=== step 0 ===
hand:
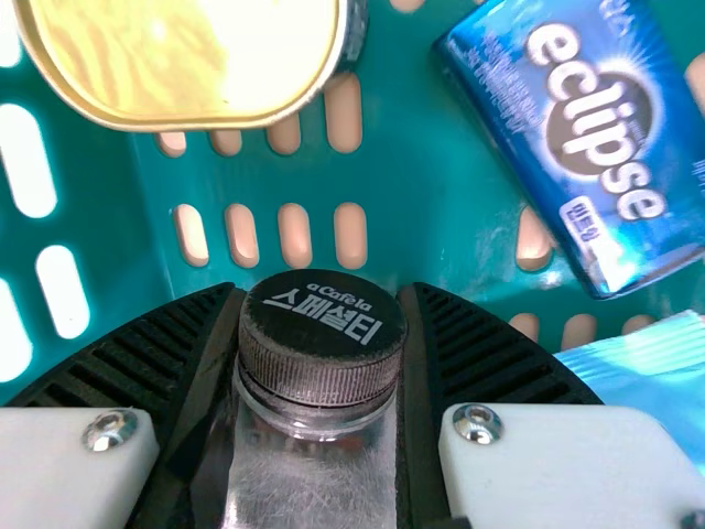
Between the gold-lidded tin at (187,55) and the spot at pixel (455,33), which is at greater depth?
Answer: the spot at pixel (455,33)
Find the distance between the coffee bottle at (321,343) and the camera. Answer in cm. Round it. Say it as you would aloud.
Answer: nine centimetres
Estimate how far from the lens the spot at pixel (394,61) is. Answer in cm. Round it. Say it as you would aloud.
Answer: eleven centimetres
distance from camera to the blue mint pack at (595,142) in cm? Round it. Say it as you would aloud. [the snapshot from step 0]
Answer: nine centimetres
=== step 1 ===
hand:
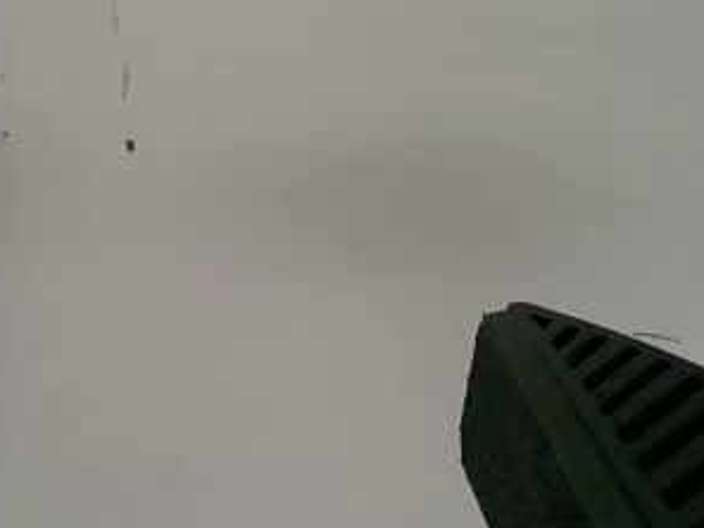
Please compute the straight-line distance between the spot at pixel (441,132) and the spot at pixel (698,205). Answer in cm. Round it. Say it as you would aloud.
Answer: thirteen centimetres
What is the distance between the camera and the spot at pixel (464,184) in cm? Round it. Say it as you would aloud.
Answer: forty-five centimetres
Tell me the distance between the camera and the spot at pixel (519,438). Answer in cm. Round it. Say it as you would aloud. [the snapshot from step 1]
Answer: ten centimetres
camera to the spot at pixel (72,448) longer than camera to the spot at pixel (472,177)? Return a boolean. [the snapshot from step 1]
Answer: false
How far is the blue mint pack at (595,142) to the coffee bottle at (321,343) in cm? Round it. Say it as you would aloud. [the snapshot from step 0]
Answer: seven centimetres
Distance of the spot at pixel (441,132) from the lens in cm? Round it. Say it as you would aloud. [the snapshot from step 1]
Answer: forty-six centimetres
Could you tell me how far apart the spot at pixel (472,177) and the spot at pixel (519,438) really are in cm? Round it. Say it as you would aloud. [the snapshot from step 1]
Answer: thirty-six centimetres
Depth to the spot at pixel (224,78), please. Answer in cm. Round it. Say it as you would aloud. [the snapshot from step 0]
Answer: seven centimetres
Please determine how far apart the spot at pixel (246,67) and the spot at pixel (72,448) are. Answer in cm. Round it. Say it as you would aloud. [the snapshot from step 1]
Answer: twenty centimetres
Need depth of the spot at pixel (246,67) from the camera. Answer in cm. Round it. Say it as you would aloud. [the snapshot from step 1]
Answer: forty-five centimetres
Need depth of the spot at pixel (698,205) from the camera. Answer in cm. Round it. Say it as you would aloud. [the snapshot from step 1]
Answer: forty-eight centimetres
